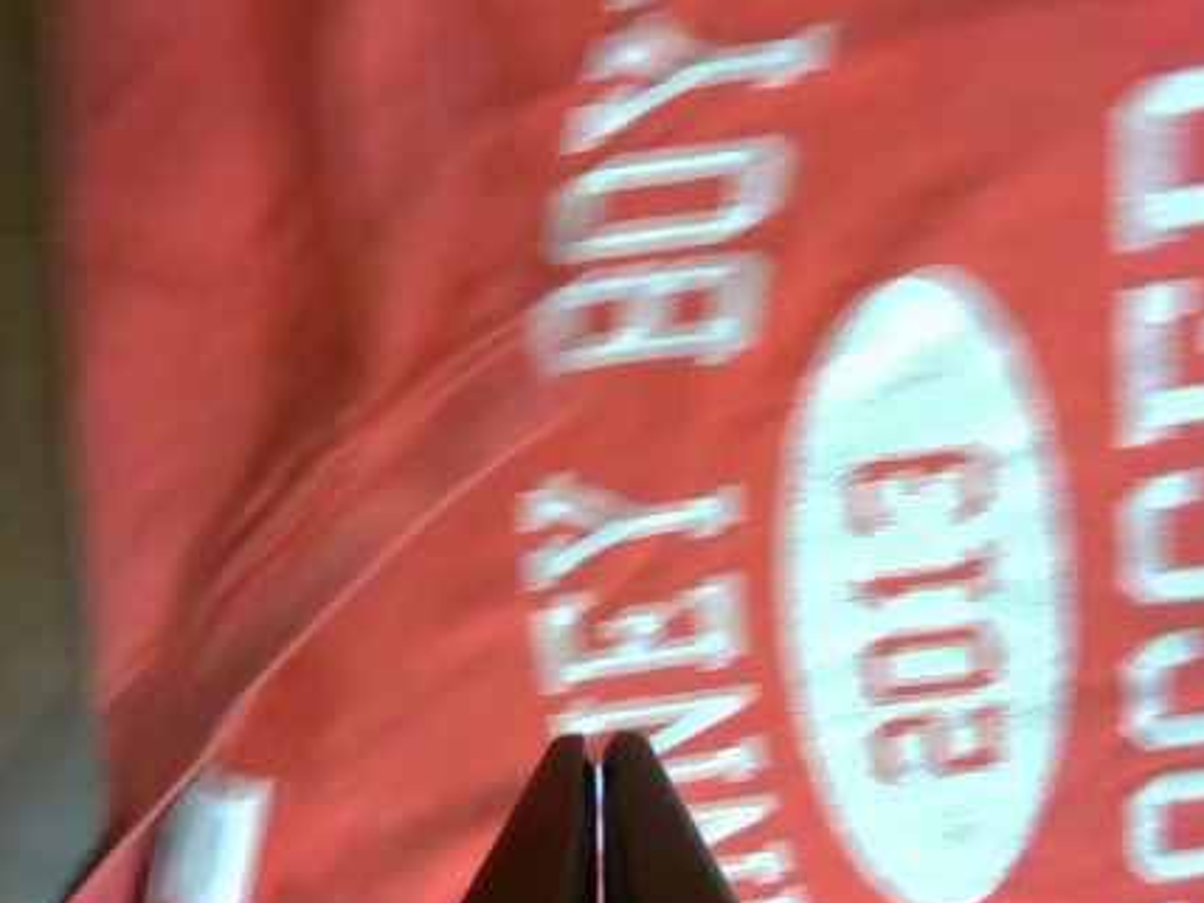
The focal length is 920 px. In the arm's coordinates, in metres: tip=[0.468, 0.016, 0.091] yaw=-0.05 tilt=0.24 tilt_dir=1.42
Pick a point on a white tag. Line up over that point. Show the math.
White tag: pixel (215, 825)
Spot straight below the gripper: (591, 518)
Gap right in the image ~ -0.084 m
Gap up in the image ~ -0.071 m
Image right, in the arm's axes = (cos(yaw), sin(yaw)) = (cos(-0.05), sin(-0.05)) = (0.999, -0.050)
Image up, in the arm's axes = (-sin(yaw), cos(yaw)) = (0.050, 0.999)
Move = gap right * image right + gap up * image up = -0.084 * (0.999, -0.050) + (-0.071) * (0.050, 0.999) = (-0.087, -0.067) m
Goal = tip + move = (0.468, 0.016) + (-0.087, -0.067) = (0.381, -0.051) m
Length of the move = sqrt((-0.087)**2 + (-0.067)**2) = 0.110 m
Already lined up (within 0.02 m)? 0.110 >= 0.02, so no
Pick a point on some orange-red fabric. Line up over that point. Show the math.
Orange-red fabric: pixel (333, 158)
Spot straight below the gripper: (591, 518)
Gap right in the image ~ -0.050 m
Gap up in the image ~ 0.072 m
Image right, in the arm's axes = (cos(yaw), sin(yaw)) = (cos(-0.05), sin(-0.05)) = (0.999, -0.050)
Image up, in the arm's axes = (-sin(yaw), cos(yaw)) = (0.050, 0.999)
Move = gap right * image right + gap up * image up = -0.050 * (0.999, -0.050) + 0.072 * (0.050, 0.999) = (-0.046, 0.074) m
Goal = tip + move = (0.468, 0.016) + (-0.046, 0.074) = (0.422, 0.090) m
Length of the move = sqrt((-0.046)**2 + 0.074**2) = 0.087 m
Already lined up (within 0.02 m)? 0.087 >= 0.02, so no
